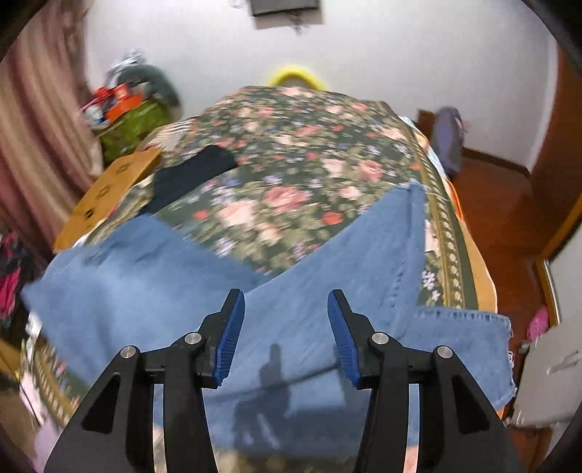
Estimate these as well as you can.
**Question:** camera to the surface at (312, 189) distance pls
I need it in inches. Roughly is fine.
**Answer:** 15 in, roughly.

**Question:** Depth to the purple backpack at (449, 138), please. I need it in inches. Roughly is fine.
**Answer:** Around 39 in.

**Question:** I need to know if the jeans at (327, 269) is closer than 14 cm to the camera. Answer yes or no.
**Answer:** no

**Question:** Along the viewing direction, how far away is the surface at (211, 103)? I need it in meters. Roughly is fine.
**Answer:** Roughly 1.38 m.

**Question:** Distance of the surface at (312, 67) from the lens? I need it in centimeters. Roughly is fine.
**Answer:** 110 cm from the camera.

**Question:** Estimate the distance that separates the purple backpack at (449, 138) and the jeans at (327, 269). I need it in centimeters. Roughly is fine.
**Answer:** Close to 138 cm.

